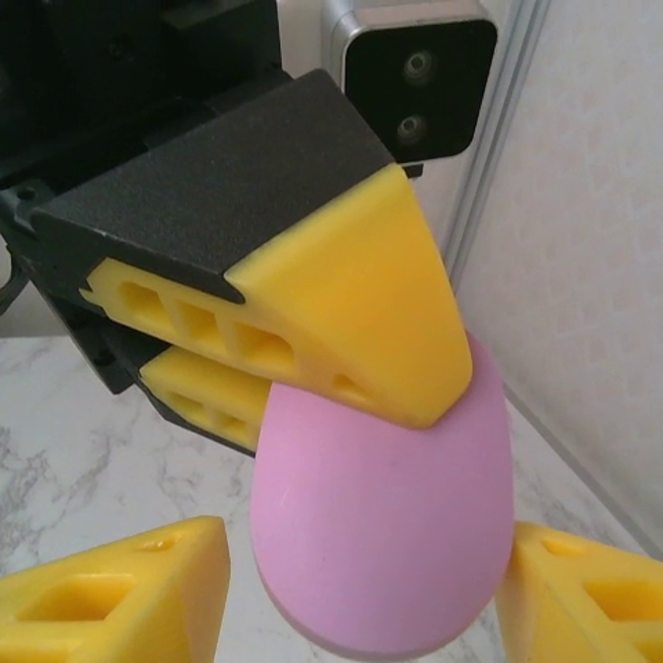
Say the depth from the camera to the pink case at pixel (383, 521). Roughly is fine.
Approximately 0.08 metres

